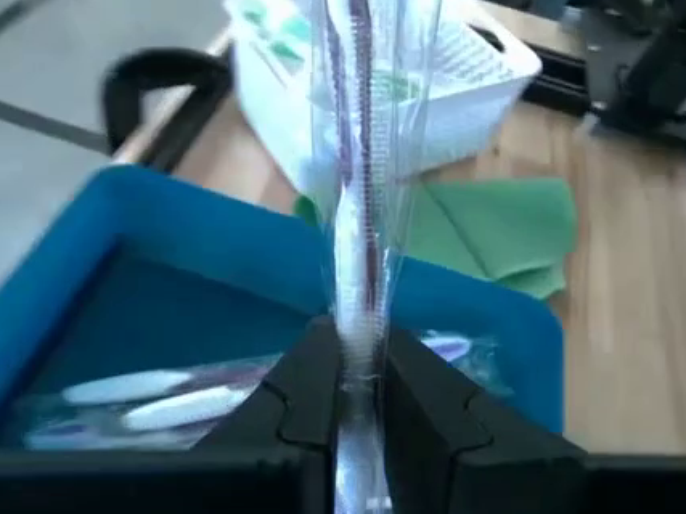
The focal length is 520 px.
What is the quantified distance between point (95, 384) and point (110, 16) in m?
2.143

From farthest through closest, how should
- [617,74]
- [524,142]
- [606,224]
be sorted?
[617,74] > [524,142] > [606,224]

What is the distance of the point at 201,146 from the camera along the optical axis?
1.244 feet

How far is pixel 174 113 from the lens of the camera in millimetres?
379

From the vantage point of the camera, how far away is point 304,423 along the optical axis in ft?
0.209

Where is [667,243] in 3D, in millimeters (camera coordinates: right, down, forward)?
(248, -10, 414)

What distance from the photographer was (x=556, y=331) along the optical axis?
0.855 ft

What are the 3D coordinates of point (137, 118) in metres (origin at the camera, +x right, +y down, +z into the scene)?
(-0.154, -0.104, 0.381)

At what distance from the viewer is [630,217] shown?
1.393ft

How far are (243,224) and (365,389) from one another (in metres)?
0.191

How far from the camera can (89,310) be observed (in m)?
0.281

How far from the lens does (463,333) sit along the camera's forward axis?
0.946 ft

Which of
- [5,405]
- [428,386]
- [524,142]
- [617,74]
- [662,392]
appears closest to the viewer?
[428,386]

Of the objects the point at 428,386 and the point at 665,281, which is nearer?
the point at 428,386

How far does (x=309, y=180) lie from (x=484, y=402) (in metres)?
0.288

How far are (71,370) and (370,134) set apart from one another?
233 mm

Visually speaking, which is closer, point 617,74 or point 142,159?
point 142,159

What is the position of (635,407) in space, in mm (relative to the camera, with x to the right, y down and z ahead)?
(174, 90, 319)

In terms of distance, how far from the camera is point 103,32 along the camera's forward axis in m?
1.900

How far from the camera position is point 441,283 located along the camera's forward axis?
273 millimetres

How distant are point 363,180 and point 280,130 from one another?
279 millimetres

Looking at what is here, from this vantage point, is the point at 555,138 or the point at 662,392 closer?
the point at 662,392
